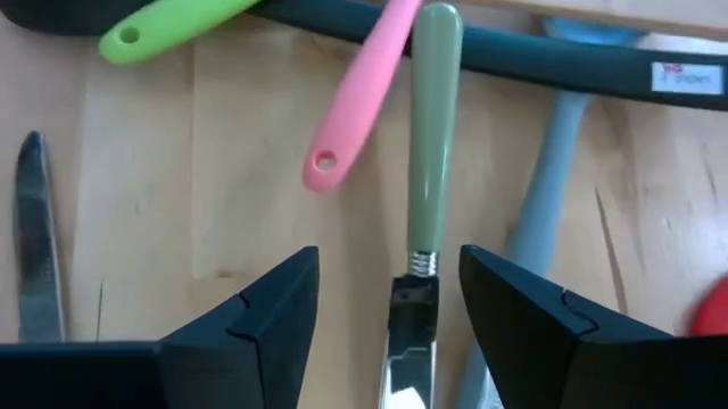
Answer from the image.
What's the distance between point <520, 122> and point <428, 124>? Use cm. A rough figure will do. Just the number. 5
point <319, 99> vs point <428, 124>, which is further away point <319, 99>
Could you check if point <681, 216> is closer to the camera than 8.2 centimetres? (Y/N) N.
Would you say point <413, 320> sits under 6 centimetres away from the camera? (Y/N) N.
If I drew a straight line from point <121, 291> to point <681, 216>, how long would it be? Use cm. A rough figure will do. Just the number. 24
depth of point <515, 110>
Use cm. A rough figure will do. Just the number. 17
